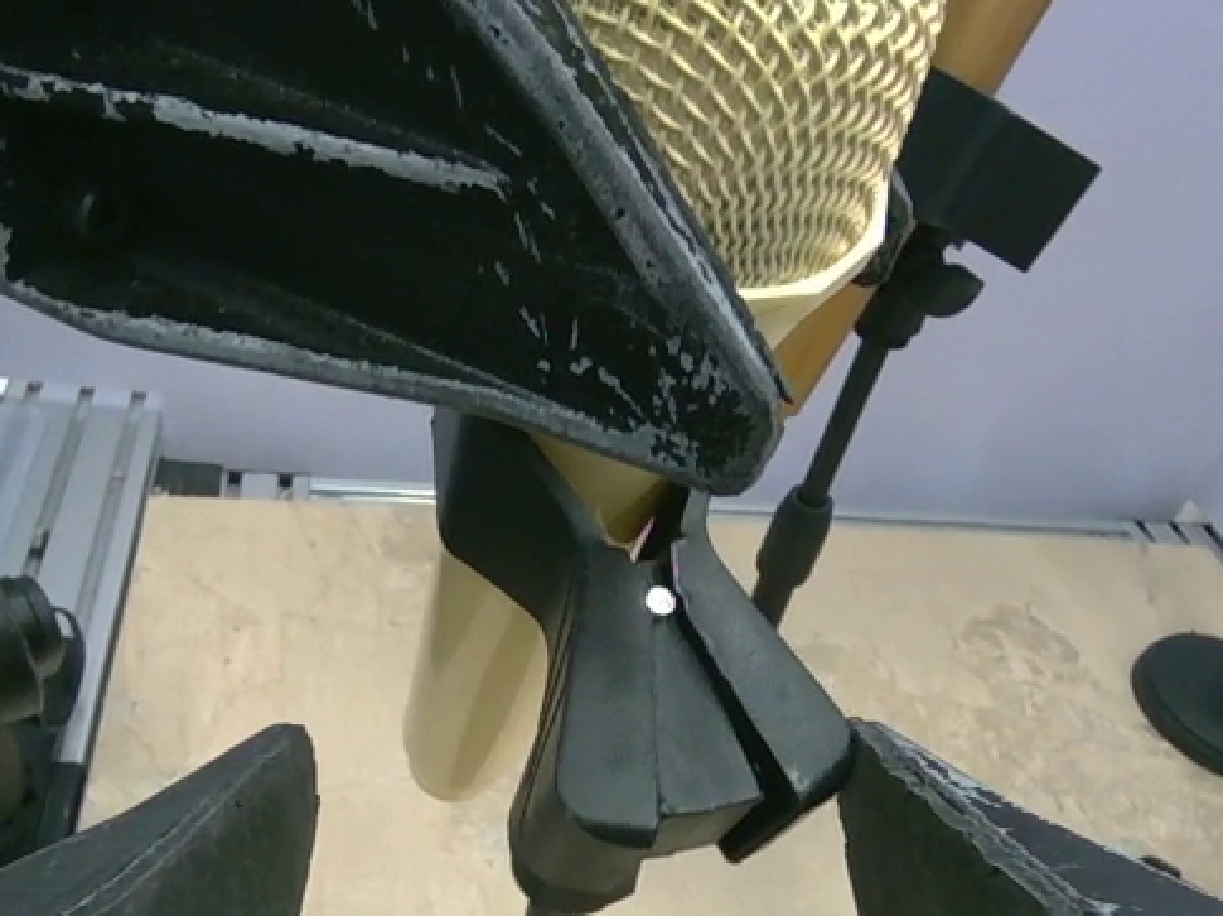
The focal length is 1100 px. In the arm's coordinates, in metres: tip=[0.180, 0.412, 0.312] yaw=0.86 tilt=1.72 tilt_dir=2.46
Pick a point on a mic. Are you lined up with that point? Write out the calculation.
Mic: pixel (765, 79)
Where the gripper would land if lowered straight down: (568, 807)
Error right in the image ≈ 0.002 m
Error up in the image ≈ 0.008 m
Image right, in the arm's axes = (cos(yaw), sin(yaw)) = (cos(0.86), sin(0.86)) = (0.652, 0.758)
Image up, in the arm's axes = (-sin(yaw), cos(yaw)) = (-0.758, 0.652)
Move = error right * image right + error up * image up = 0.002 * (0.652, 0.758) + 0.008 * (-0.758, 0.652) = (-0.005, 0.007) m
Goal = tip + move = (0.180, 0.412) + (-0.005, 0.007) = (0.175, 0.419) m
Distance to move = sqrt((-0.005)^2 + 0.007^2) = 0.009 m
Lined up (within 0.02 m)? 0.009 < 0.02, so yes
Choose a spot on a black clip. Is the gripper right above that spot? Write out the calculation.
Black clip: pixel (692, 748)
Where the gripper would land if lowered straight down: (568, 807)
Error right in the image ≈ 0.013 m
Error up in the image ≈ -0.002 m
Image right, in the arm's axes = (cos(yaw), sin(yaw)) = (cos(0.86), sin(0.86)) = (0.652, 0.758)
Image up, in the arm's axes = (-sin(yaw), cos(yaw)) = (-0.758, 0.652)
Move = error right * image right + error up * image up = 0.013 * (0.652, 0.758) + (-0.002) * (-0.758, 0.652) = (0.010, 0.009) m
Goal = tip + move = (0.180, 0.412) + (0.010, 0.009) = (0.190, 0.421) m
Distance to move = sqrt(0.010^2 + 0.009^2) = 0.013 m
Lined up (within 0.02 m)? 0.013 < 0.02, so yes
